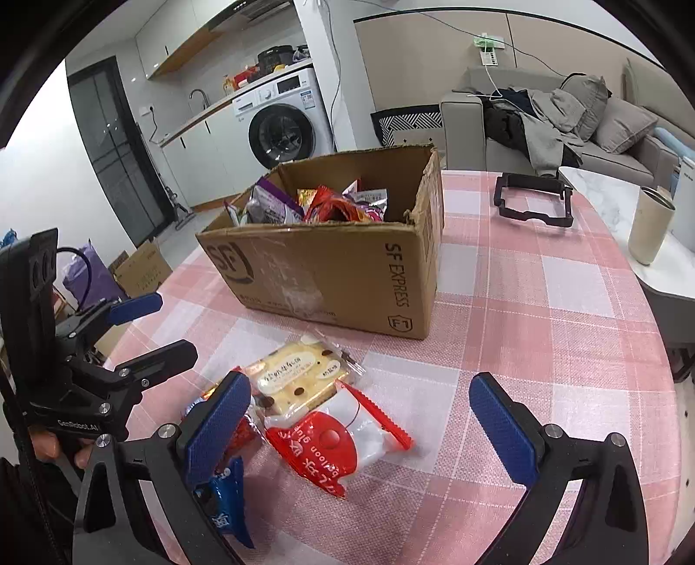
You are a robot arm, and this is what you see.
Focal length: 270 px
Question: Quick one: depth of pixel <265, 324>?
[1] 14 centimeters
[2] 28 centimeters
[3] 56 centimeters
Answer: [2]

Question: Please tell me the depth of pixel <311, 294> as seen from the camera.
[1] 22 centimeters
[2] 10 centimeters
Answer: [1]

Question: Compare pixel <516, 329> with pixel <514, 155>: which one is closer to the camera?
[1] pixel <516, 329>
[2] pixel <514, 155>
Answer: [1]

Question: How far into the scene is pixel <414, 373>, counting from the camera?
[1] 4 centimeters
[2] 9 centimeters
[3] 2 centimeters
[4] 20 centimeters
Answer: [4]

Question: Which is closer: pixel <432, 499>, pixel <199, 430>?
[1] pixel <199, 430>
[2] pixel <432, 499>
Answer: [1]

Question: For the log: distance between pixel <414, 373> and pixel <432, 499>?
[1] 5 centimeters
[2] 10 centimeters
Answer: [2]

Question: Tell me how far it is between pixel <265, 324> and pixel <199, 430>.
[1] 22 centimeters
[2] 11 centimeters
[3] 45 centimeters
[4] 90 centimeters
Answer: [1]

